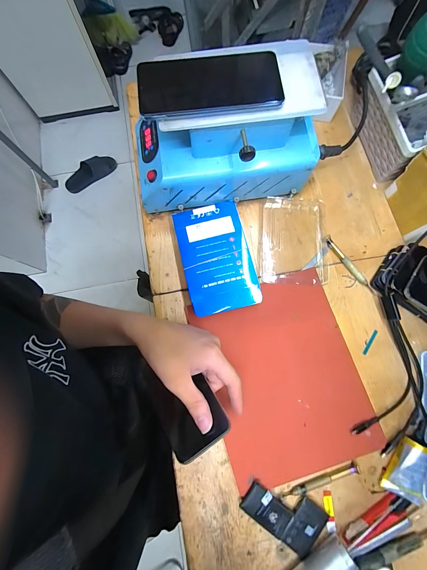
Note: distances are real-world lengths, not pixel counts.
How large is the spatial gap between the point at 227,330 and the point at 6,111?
5.475ft

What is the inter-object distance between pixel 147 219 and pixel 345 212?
313mm

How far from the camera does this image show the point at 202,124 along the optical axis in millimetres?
275

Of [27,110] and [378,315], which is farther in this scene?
[27,110]

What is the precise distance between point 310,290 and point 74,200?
132.5 cm

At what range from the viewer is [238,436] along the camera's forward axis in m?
0.328

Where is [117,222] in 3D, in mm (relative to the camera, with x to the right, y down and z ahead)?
(-489, -317, 1265)

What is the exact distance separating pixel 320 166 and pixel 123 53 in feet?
6.197

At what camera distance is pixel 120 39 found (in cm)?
149.4

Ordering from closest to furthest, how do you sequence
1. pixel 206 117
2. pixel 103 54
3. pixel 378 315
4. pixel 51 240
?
pixel 206 117 < pixel 378 315 < pixel 51 240 < pixel 103 54

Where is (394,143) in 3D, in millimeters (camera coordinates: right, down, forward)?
(253, -197, 346)

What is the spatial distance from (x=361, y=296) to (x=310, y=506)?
28.2 cm

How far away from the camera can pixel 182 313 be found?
1.199ft

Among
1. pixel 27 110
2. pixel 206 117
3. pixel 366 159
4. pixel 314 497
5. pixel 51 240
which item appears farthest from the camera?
pixel 27 110

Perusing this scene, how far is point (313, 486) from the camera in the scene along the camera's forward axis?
0.312m

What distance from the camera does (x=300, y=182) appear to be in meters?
0.360

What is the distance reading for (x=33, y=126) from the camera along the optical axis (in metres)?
1.418

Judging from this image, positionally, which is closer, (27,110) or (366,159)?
(366,159)

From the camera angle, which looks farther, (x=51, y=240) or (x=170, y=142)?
(x=51, y=240)

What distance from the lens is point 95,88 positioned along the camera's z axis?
1.422m

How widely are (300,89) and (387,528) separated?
52.4 centimetres

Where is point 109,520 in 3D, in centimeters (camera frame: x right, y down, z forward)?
(-8.6, 19.3, 20.4)

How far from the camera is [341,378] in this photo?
336mm
